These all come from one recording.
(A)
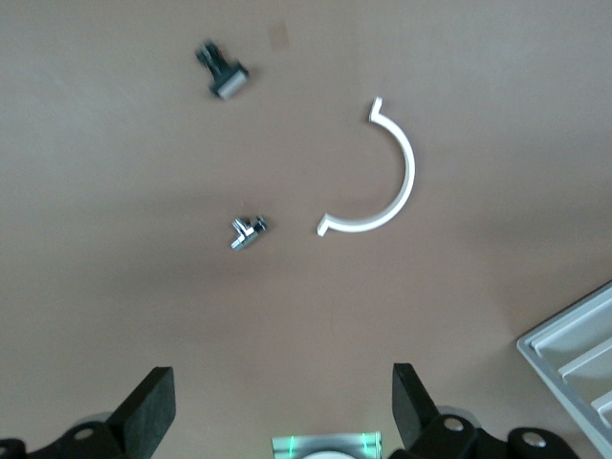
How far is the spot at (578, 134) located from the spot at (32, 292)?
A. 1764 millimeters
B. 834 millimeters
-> B
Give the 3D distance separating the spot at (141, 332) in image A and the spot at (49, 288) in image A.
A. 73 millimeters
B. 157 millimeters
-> B
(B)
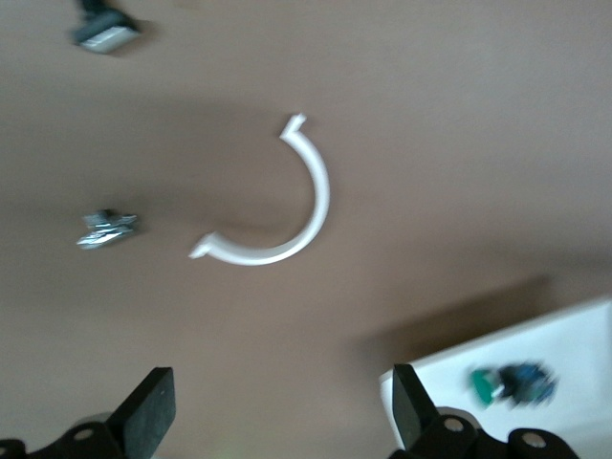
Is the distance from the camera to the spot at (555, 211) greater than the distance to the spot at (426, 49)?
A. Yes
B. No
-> A
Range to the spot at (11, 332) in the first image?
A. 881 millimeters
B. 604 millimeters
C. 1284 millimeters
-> B
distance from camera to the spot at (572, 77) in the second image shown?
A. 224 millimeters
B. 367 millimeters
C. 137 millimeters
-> B
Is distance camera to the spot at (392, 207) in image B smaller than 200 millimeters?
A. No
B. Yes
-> A
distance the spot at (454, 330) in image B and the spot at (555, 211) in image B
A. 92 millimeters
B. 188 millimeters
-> B
